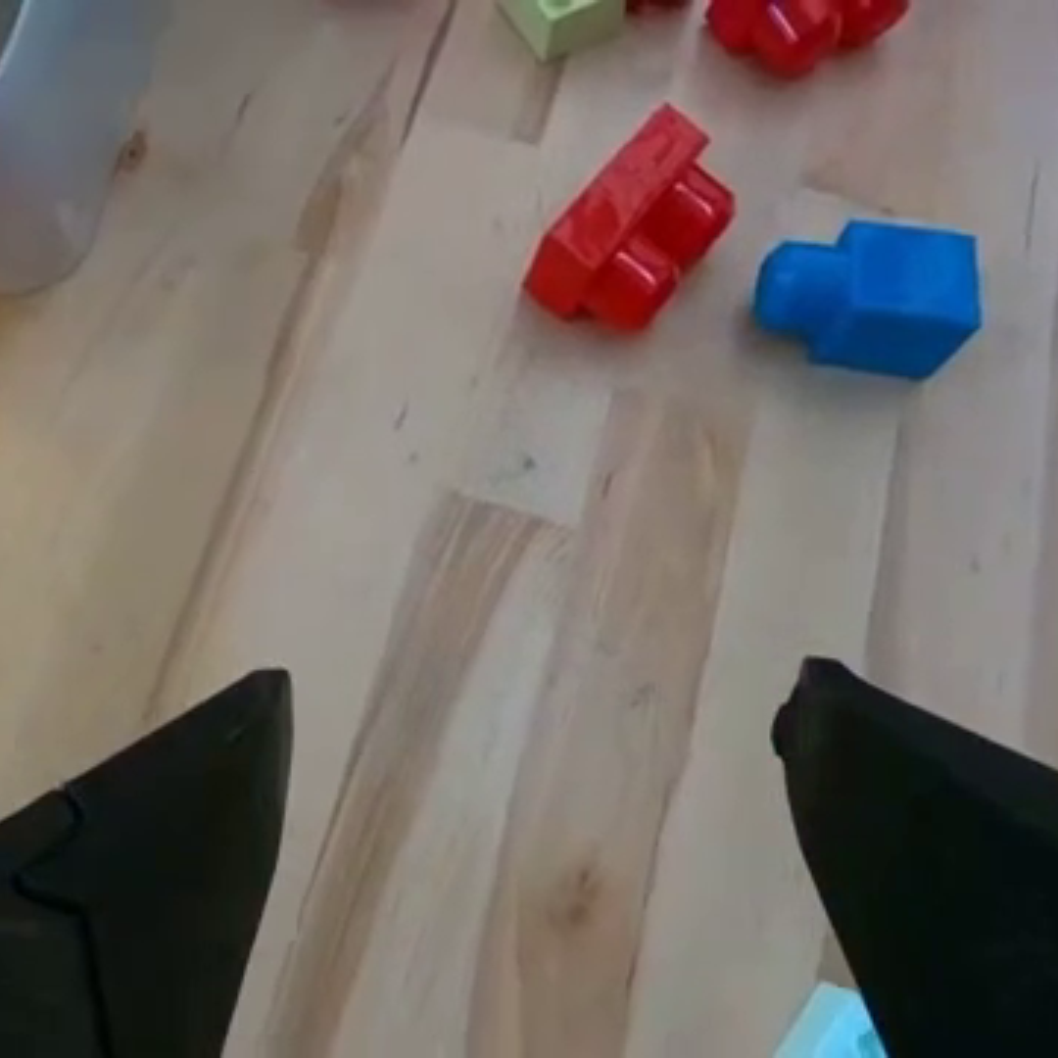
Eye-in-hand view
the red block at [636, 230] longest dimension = 6.4 cm
